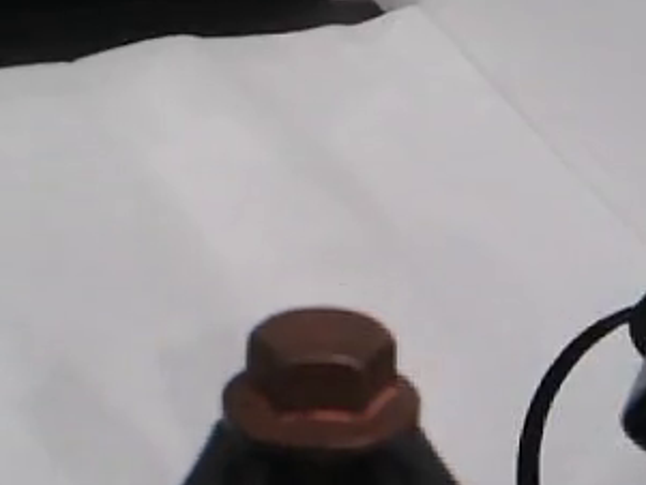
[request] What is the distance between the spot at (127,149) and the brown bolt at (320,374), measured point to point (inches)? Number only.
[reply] 16.4
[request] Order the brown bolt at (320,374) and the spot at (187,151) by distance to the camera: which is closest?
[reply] brown bolt at (320,374)
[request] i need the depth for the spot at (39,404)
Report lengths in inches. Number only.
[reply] 14.7
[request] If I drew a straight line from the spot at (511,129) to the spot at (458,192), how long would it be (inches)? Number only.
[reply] 4.9
